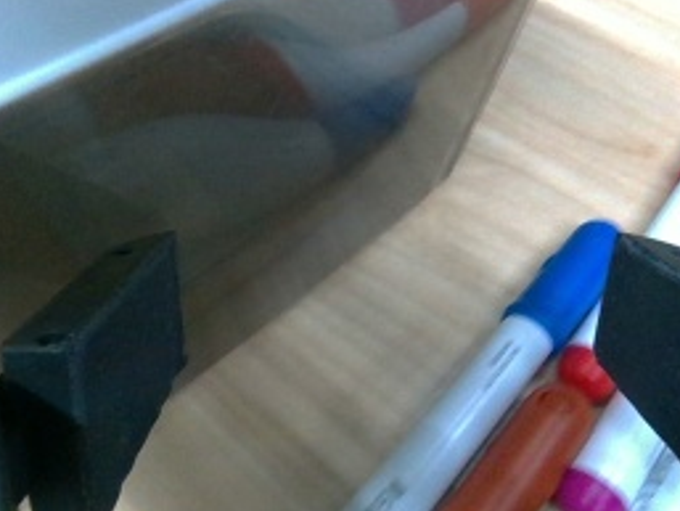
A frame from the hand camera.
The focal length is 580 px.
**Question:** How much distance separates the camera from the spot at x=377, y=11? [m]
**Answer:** 0.110 metres.

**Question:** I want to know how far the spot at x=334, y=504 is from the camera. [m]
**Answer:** 0.139 metres.

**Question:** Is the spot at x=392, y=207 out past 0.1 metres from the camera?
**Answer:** Yes.

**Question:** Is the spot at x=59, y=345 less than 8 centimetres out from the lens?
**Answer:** Yes.

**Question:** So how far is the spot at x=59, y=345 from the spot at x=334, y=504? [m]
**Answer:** 0.097 metres.

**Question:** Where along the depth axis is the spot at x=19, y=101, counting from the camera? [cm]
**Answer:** 7.1 centimetres.

